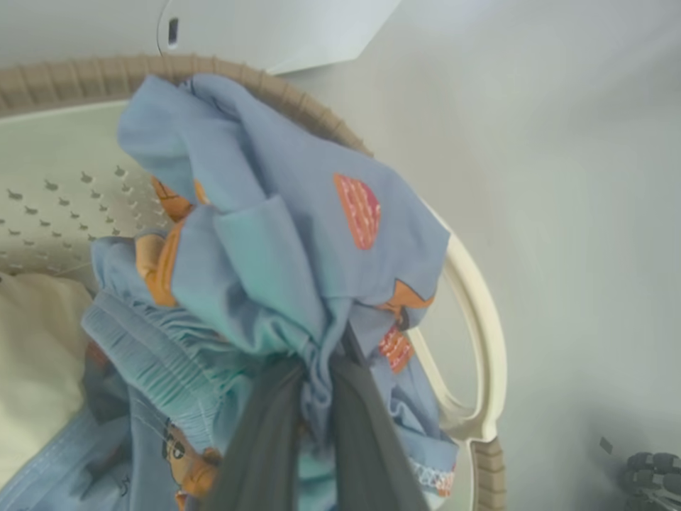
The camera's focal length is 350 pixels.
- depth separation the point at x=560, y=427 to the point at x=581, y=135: 0.089 m
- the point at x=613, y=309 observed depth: 0.369 m
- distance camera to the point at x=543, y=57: 0.421 m
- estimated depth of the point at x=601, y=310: 0.363 m
